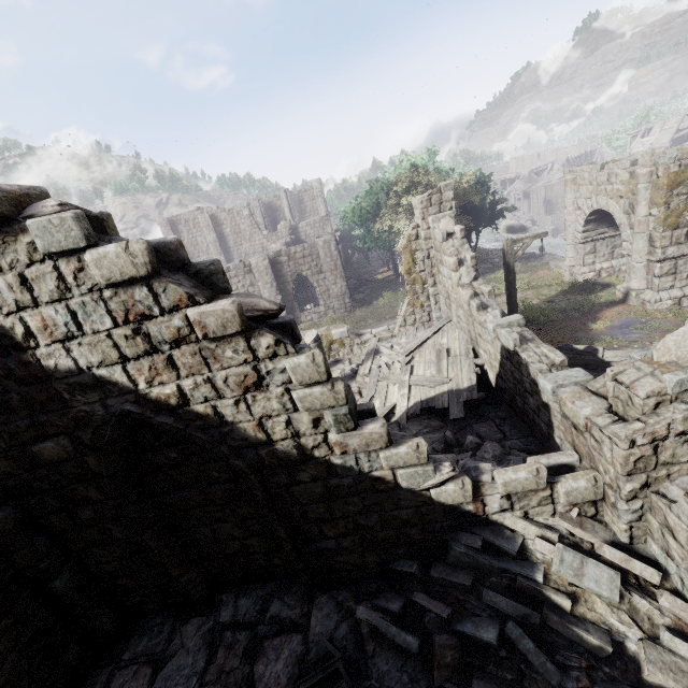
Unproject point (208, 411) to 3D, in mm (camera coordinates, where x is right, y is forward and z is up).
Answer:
(-1773, 4484, -876)

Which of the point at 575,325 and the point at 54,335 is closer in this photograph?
the point at 54,335

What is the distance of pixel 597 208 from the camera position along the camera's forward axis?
56.0 ft

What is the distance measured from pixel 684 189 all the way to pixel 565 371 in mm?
12352

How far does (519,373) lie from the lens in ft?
25.7

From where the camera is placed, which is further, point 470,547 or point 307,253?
point 307,253

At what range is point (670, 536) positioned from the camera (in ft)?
14.3

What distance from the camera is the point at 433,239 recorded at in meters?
12.4

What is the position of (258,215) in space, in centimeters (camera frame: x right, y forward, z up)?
(-1248, 5025, 1877)

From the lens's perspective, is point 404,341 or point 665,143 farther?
point 665,143

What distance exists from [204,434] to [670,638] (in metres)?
6.12

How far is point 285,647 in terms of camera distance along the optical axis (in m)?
5.32

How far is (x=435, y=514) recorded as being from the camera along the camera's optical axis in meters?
5.32

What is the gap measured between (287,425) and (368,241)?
31798mm

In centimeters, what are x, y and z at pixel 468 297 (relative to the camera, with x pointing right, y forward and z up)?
(366, 1015, 138)

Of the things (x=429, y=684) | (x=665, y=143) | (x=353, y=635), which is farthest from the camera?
(x=665, y=143)

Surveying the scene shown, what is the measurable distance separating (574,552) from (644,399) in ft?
7.38

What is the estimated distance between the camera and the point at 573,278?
66.9 feet

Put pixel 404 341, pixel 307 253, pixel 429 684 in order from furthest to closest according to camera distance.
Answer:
pixel 307 253 → pixel 404 341 → pixel 429 684

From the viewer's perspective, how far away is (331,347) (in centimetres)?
1473

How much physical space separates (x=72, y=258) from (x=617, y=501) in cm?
746

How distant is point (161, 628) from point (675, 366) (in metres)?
8.92

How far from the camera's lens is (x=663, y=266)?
14109 mm
